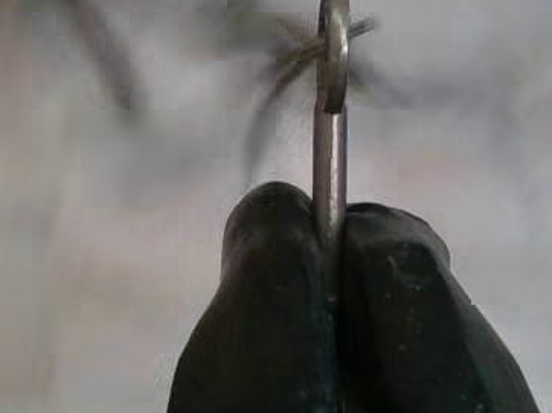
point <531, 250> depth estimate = 71 cm.
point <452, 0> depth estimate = 80 cm.
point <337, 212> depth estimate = 9 cm.
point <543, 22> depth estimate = 80 cm.
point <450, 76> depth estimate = 78 cm.
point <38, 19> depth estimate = 82 cm.
